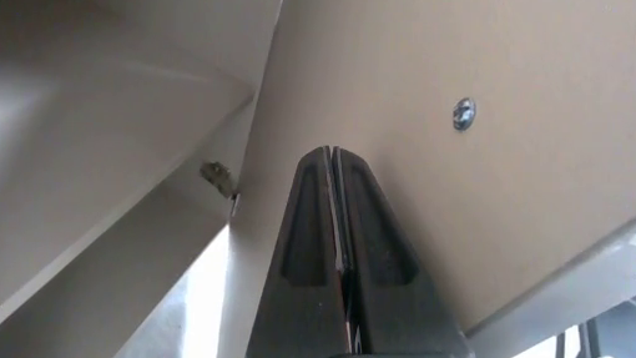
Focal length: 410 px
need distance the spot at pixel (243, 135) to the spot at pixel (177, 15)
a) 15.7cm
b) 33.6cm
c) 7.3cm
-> a)
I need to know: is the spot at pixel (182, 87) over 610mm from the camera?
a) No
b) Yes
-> a)
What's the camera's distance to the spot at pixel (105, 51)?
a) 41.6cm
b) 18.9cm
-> a)
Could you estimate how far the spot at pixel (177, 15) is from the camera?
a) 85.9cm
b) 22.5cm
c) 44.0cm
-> c)
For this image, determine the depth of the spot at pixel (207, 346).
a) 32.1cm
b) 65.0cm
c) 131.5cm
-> b)
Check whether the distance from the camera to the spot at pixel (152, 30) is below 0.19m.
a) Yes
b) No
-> b)
